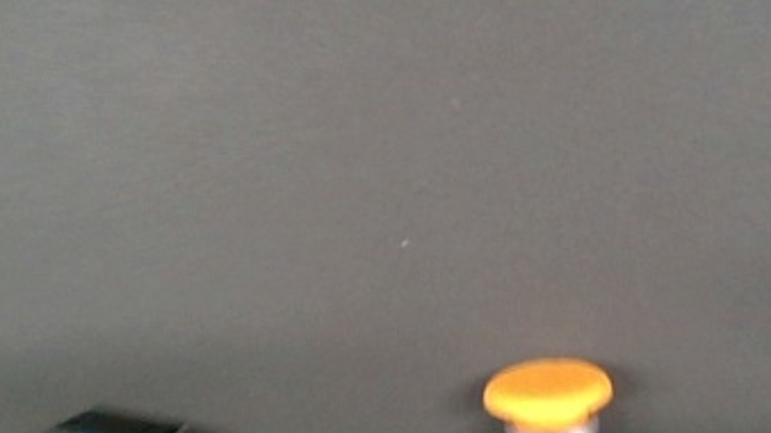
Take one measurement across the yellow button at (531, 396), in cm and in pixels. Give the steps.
Physical size ≈ 3.7 cm
Opposite edges: (484, 396), (610, 396)
Size in the image = 610 - 484 = 126 px
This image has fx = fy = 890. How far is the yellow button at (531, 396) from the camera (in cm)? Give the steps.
Depth = focal length · physical size / size in the image = 890 · 3.7 / 126 = 26.1 cm
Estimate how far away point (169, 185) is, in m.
0.291
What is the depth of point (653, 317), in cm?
28.6
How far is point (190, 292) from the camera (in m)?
0.294
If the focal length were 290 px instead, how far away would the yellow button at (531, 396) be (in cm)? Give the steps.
Depth = focal length · physical size / size in the image = 290 · 3.7 / 126 = 8.5 cm
